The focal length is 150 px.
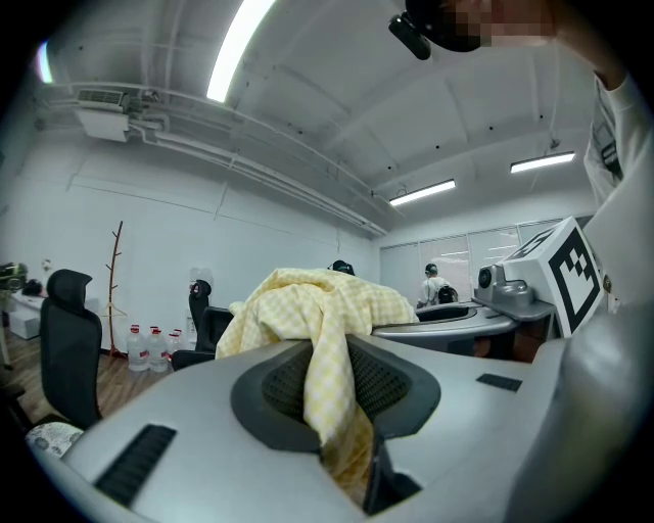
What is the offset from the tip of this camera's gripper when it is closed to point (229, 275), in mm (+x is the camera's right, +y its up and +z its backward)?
(-1363, -158, -1812)

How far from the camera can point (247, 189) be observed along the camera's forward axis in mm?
2213

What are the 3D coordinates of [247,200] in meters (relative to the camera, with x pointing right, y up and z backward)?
(-1.261, 0.941, -2.200)

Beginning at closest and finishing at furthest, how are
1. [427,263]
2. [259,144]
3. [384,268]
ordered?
[259,144]
[427,263]
[384,268]

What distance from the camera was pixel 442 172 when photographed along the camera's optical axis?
2.49m

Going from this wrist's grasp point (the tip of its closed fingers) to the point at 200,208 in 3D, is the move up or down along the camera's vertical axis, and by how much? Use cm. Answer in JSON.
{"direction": "up", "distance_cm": 76.3}

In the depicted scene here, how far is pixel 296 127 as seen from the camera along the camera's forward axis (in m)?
2.06

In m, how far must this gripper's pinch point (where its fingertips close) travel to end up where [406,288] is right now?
3.76

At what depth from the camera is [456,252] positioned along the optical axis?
259.5 cm

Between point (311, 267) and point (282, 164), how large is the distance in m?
1.96

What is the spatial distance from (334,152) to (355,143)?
0.44 metres

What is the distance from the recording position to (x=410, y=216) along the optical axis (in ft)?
11.46

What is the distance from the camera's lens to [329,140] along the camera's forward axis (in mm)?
2206

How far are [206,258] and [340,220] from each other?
2815 millimetres

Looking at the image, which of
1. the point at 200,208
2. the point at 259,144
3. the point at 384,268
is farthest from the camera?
the point at 384,268

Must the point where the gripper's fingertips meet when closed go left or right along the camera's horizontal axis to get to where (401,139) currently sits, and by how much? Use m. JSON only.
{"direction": "right", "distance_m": 1.260}

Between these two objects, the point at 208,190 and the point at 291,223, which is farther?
the point at 291,223

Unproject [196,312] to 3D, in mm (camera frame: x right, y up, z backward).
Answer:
(-1087, -434, -1023)

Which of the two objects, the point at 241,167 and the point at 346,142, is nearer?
the point at 241,167

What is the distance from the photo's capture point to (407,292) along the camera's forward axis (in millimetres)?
3297

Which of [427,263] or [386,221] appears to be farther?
[386,221]

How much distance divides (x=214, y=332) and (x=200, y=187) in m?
2.37

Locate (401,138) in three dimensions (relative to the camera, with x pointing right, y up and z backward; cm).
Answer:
(125.9, 208.8, -209.0)

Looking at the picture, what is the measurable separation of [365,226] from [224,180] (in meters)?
2.93

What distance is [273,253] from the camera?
2390 mm

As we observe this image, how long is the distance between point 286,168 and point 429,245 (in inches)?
131.72

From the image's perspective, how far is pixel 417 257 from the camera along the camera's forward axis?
323.9 centimetres
